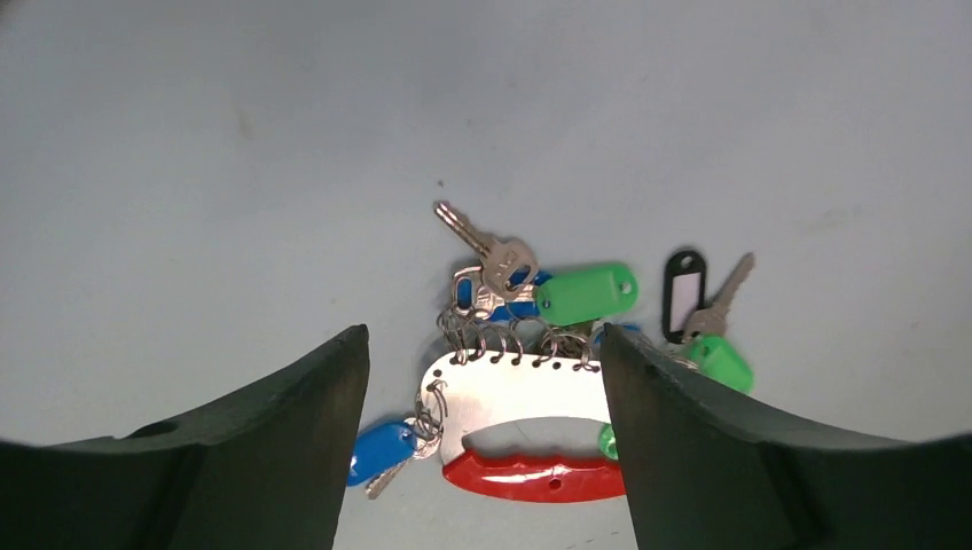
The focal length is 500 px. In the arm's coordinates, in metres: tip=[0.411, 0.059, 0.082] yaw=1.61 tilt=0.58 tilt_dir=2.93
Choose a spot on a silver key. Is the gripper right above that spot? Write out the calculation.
Silver key: pixel (508, 257)
Spot straight below the gripper: (459, 272)
Offset right in the picture ≈ 0.021 m
Offset up in the picture ≈ 0.006 m
Picture right, in the arm's axes = (cos(yaw), sin(yaw)) = (cos(1.61), sin(1.61)) = (-0.039, 0.999)
Picture up, in the arm's axes = (-sin(yaw), cos(yaw)) = (-0.999, -0.039)
Move = offset right × picture right + offset up × picture up = 0.021 × (-0.039, 0.999) + 0.006 × (-0.999, -0.039) = (-0.007, 0.021) m
Target = tip + move = (0.411, 0.059) + (-0.007, 0.021) = (0.404, 0.080) m
Distance to move = √((-0.007)² + 0.021²) = 0.022 m
Lined up (within 0.02 m)? 0.022 ≥ 0.02, so no
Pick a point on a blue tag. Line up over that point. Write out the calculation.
Blue tag: pixel (386, 444)
Spot straight below the gripper: (459, 272)
Offset right in the picture ≈ -0.036 m
Offset up in the picture ≈ -0.084 m
Picture right, in the arm's axes = (cos(yaw), sin(yaw)) = (cos(1.61), sin(1.61)) = (-0.039, 0.999)
Picture up, in the arm's axes = (-sin(yaw), cos(yaw)) = (-0.999, -0.039)
Move = offset right × picture right + offset up × picture up = -0.036 × (-0.039, 0.999) + (-0.084) × (-0.999, -0.039) = (0.085, -0.033) m
Target = tip + move = (0.411, 0.059) + (0.085, -0.033) = (0.496, 0.026) m
Distance to move = √(0.085² + (-0.033)²) = 0.091 m
Already lined up (within 0.02 m)? 0.091 ≥ 0.02, so no
